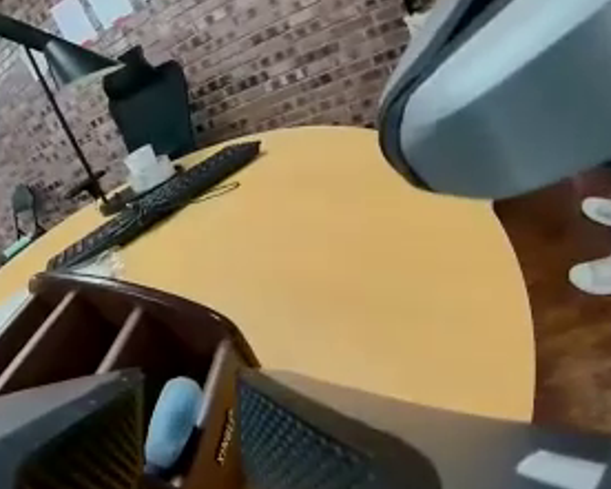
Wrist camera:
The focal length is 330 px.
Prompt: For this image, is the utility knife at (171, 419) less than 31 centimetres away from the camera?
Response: Yes.

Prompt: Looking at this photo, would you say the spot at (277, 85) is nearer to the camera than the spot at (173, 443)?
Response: No.

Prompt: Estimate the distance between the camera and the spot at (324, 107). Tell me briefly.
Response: It's 169 centimetres away.

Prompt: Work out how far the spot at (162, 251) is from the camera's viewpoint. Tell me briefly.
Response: Estimated at 43 centimetres.

